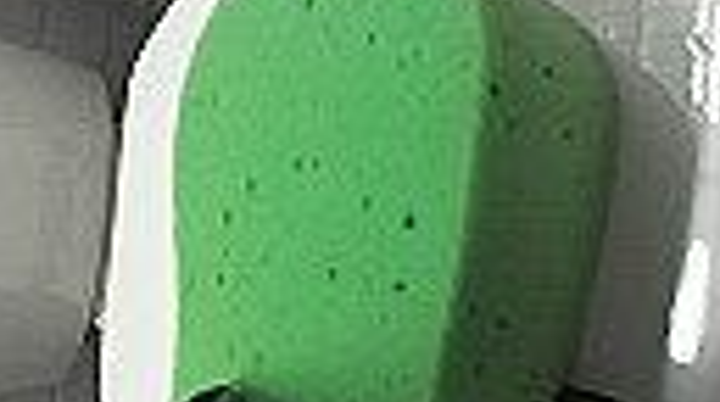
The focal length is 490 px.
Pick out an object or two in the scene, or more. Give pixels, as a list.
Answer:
- sponge (337,203)

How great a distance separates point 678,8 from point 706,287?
57 millimetres

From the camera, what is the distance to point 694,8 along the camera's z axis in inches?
4.13

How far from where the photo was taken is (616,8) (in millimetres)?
114

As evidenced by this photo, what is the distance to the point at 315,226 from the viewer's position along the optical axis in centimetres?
10.0

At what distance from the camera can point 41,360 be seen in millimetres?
463

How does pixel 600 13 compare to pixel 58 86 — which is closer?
pixel 600 13

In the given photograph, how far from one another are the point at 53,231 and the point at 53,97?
0.427 feet

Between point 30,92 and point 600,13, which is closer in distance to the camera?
point 600,13

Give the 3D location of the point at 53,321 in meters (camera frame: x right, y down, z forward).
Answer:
(-0.299, 0.118, 0.449)

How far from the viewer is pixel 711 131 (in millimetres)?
101

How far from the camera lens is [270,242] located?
0.355ft

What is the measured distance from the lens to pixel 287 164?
0.107 metres

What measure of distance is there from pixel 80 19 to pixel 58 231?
0.891 ft

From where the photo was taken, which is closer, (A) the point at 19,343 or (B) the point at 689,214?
(B) the point at 689,214

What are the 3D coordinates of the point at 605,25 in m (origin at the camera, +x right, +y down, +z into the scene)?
(0.055, -0.040, 0.115)

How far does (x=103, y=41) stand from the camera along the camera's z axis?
1.868 ft

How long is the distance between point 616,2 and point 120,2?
56.3 centimetres
